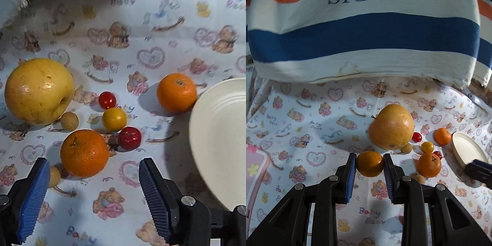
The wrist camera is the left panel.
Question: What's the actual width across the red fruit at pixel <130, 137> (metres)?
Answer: 0.026

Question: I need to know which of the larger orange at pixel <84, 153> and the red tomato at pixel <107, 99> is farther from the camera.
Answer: red tomato

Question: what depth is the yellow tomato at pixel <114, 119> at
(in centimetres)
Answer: 22.1

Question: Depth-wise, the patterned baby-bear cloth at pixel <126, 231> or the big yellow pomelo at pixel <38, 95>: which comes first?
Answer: patterned baby-bear cloth

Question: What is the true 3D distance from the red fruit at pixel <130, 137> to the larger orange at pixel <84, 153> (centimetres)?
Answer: 5.3

